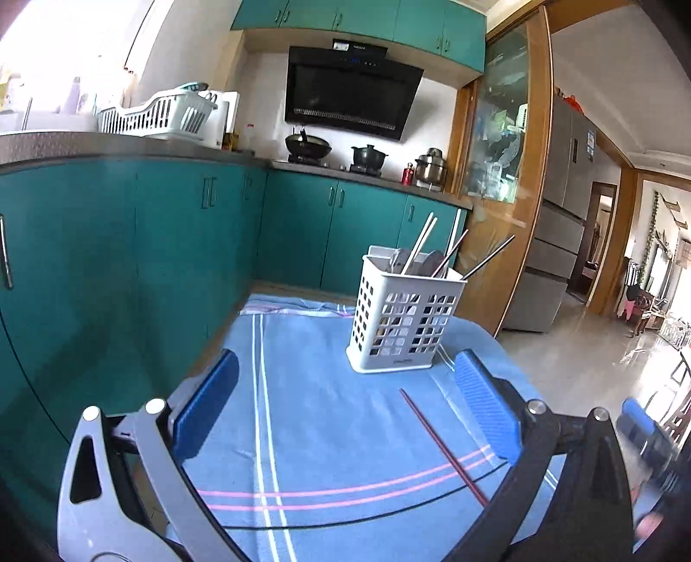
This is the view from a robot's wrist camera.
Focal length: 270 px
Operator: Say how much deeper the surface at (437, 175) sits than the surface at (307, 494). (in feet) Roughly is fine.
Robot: 5 ft
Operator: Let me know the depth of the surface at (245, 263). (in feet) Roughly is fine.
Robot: 5 ft
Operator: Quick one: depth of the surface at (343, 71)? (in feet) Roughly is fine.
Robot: 5 ft
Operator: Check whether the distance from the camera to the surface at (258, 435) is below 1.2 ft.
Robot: Yes
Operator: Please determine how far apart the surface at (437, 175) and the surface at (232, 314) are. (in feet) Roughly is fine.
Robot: 5 ft
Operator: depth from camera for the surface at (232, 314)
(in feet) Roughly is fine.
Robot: 4 ft
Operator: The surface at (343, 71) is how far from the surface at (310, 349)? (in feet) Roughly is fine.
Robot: 6 ft
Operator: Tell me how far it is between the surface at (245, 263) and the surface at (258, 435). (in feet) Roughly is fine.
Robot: 4 ft
